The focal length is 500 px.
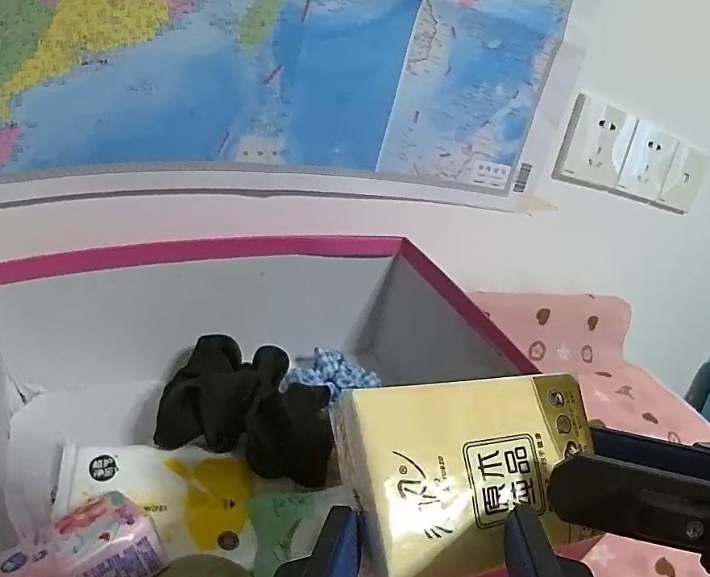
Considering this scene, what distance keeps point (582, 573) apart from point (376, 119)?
0.329 metres

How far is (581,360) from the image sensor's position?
50.1 centimetres

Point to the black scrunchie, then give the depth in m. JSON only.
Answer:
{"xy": [247, 406], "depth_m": 0.247}

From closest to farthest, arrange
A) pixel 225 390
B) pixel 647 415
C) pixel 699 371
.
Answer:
1. pixel 225 390
2. pixel 647 415
3. pixel 699 371

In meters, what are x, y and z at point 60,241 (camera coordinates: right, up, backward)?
(-0.205, 0.042, -0.302)

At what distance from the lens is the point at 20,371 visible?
0.914 ft

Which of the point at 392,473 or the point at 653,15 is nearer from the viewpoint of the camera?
the point at 392,473

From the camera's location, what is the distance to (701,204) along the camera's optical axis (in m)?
0.535

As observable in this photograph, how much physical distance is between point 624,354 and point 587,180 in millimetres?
314

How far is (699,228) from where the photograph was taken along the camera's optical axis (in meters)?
0.559

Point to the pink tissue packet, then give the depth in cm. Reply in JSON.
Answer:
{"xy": [81, 567], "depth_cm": 14.3}

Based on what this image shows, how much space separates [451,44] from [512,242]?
201 millimetres

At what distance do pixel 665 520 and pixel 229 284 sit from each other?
285 millimetres

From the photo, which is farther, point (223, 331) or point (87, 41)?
point (223, 331)

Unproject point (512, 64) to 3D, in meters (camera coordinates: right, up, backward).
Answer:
(0.118, 0.189, -0.363)

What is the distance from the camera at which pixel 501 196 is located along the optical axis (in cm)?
42.7

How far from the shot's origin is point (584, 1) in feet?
1.143

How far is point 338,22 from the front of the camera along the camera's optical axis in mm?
305

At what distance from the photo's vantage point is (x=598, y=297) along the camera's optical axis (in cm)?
51.7

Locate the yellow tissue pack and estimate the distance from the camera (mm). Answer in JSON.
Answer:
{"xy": [466, 471], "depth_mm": 116}
